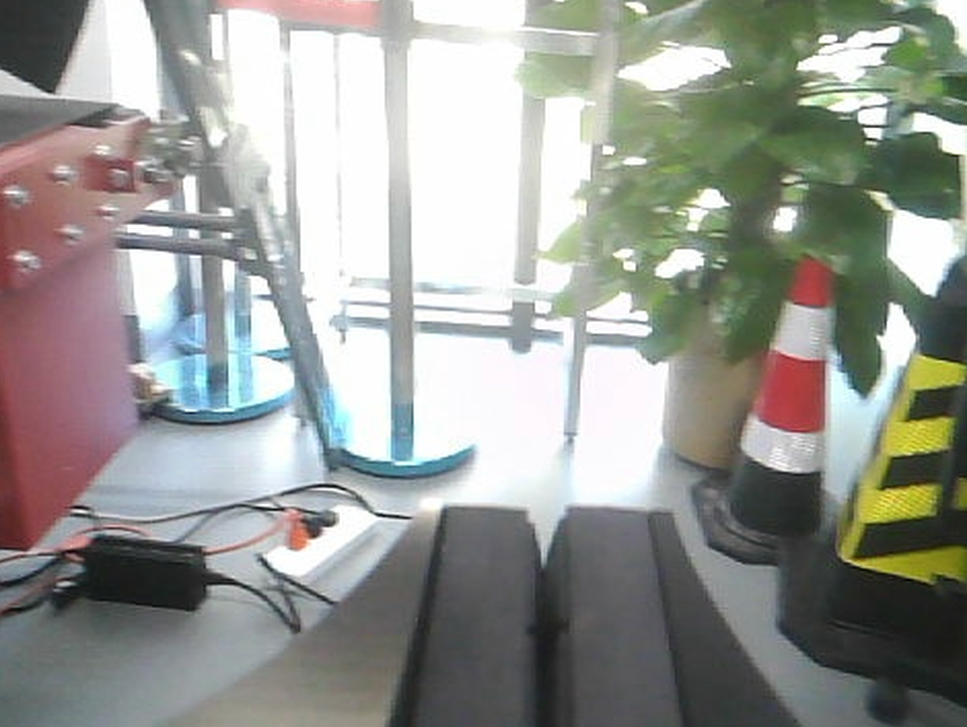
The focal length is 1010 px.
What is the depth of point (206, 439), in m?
2.012
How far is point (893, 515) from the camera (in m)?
1.414
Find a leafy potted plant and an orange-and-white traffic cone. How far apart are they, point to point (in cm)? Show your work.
Leafy potted plant: at (760, 157), depth ≈ 163.2 cm
Orange-and-white traffic cone: at (768, 501), depth ≈ 172.4 cm
Offset across the image ≈ 56.7 cm
Depth offset = 172.4 - 163.2 = 9.2 cm
Straight-line distance = √(offset across the image² + depth offset²) = √(56.7² + 9.2²) = 57.4 cm
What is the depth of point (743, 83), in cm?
161.8
